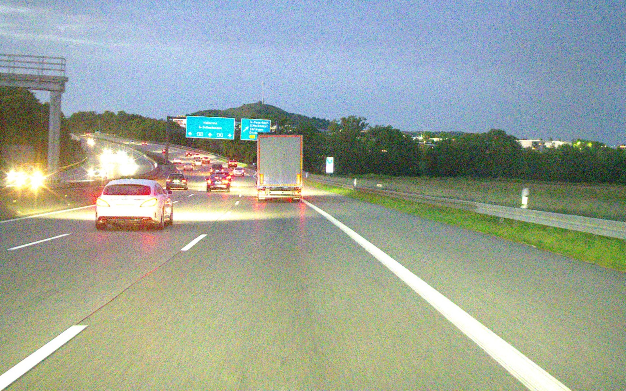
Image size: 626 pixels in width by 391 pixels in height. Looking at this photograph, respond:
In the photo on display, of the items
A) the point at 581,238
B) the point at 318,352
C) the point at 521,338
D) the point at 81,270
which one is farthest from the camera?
the point at 581,238

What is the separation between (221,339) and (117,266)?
8.02 meters

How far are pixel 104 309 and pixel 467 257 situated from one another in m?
9.88

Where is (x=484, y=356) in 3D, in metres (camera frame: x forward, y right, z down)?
(9.41, 1.46, 1.39)

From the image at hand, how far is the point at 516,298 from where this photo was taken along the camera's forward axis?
13993 millimetres

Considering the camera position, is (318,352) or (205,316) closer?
(318,352)

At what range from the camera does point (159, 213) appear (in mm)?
29218

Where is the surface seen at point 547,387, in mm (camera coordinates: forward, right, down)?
(8051, 1708, 1405)

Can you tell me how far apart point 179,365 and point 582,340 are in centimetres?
392

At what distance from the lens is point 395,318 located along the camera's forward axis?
11884 mm

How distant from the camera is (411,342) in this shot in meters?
10.3

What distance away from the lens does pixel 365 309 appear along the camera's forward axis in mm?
12809

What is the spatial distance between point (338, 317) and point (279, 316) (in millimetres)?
658

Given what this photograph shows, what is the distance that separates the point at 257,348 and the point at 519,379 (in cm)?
254

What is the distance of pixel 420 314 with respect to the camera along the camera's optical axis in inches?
482

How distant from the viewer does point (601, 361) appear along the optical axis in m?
9.29

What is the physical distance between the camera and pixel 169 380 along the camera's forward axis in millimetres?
8295

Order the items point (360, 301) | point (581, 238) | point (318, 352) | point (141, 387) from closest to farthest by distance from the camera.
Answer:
point (141, 387) < point (318, 352) < point (360, 301) < point (581, 238)

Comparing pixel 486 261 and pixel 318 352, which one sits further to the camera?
pixel 486 261

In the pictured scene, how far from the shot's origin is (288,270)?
58.1ft

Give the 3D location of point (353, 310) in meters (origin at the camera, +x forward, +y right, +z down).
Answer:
(12.71, 0.48, 1.34)

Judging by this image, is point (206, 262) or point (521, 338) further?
point (206, 262)

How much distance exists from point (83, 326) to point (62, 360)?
217 cm
